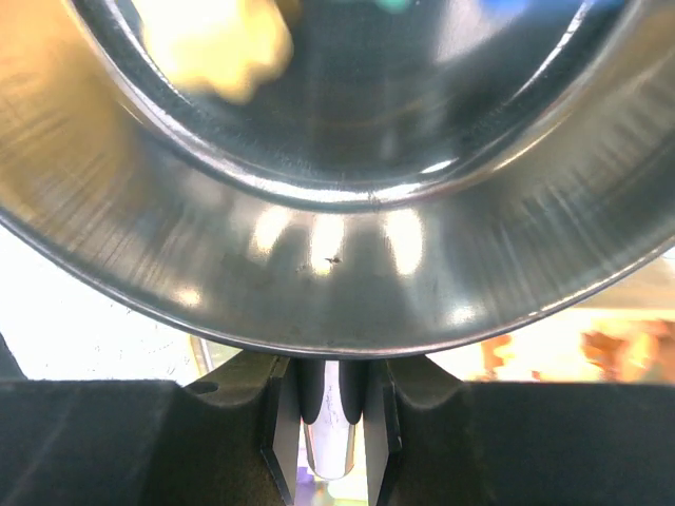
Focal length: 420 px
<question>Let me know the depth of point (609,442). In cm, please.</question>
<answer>In this image, the depth of point (609,442) is roughly 3.1cm.</answer>
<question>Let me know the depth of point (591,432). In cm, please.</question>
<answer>In this image, the depth of point (591,432) is roughly 3.1cm.</answer>
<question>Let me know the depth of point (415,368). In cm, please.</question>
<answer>In this image, the depth of point (415,368) is roughly 8.6cm.</answer>
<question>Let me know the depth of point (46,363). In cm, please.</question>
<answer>In this image, the depth of point (46,363) is roughly 25.0cm.</answer>
